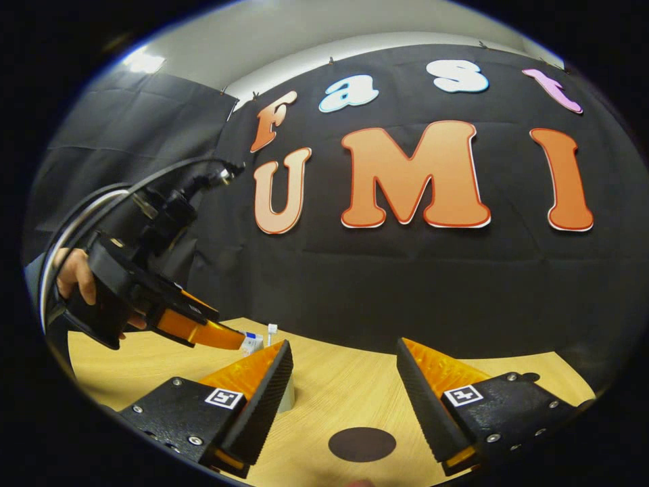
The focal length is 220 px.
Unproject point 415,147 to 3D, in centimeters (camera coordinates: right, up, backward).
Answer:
(21.5, 26.8, -44.4)

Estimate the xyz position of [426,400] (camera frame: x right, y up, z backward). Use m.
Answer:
(0.043, -0.078, -0.062)

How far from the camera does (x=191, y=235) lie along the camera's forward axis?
81.3cm

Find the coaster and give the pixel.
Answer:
(362, 444)

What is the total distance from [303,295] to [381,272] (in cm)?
25.7

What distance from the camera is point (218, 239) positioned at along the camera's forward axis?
2.611ft

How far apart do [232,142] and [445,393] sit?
1.131m

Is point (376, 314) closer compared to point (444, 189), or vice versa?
point (444, 189)

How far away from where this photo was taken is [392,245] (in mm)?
494

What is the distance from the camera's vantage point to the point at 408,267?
47.4 centimetres

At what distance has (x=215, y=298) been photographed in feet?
2.524

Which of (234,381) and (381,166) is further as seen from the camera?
(381,166)

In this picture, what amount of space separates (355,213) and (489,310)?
43.1 centimetres

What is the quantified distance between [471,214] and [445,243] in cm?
9.5

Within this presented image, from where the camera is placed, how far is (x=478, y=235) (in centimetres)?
37.8

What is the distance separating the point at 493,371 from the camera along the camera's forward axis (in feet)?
0.990

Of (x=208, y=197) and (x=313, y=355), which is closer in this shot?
(x=313, y=355)

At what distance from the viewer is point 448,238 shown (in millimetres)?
418
